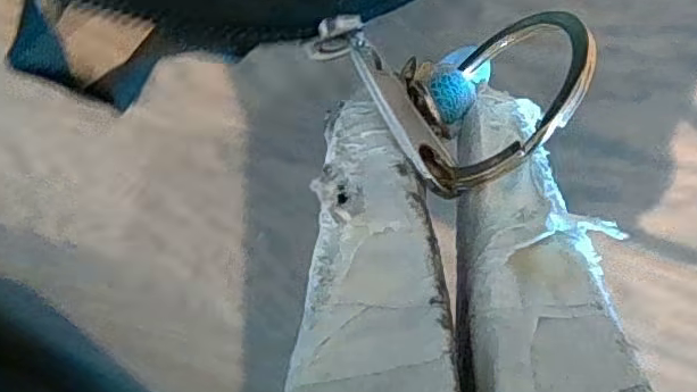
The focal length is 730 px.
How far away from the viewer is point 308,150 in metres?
0.348

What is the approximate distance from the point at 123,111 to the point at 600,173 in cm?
23.1

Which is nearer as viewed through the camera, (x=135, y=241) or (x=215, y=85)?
(x=215, y=85)

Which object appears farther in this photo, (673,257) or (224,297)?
(224,297)

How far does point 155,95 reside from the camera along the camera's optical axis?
0.360 metres

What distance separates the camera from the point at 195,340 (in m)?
0.471

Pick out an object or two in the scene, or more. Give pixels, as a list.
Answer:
- silver ring [522,100]

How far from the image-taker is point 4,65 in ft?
1.253

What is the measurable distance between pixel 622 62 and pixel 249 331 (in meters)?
0.272

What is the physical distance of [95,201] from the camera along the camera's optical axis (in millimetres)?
422

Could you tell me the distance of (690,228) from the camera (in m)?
0.306

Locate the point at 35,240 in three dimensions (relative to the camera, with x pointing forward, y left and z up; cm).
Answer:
(46.3, 19.3, -2.7)

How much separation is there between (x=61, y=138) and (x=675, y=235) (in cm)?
31.1

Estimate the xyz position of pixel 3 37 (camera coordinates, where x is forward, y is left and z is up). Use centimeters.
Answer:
(37.0, 17.4, 8.0)

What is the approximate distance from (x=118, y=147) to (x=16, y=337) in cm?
21.7

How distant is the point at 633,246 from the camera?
1.055 ft

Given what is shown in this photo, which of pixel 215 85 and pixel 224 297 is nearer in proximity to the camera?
pixel 215 85

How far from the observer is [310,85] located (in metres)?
0.326
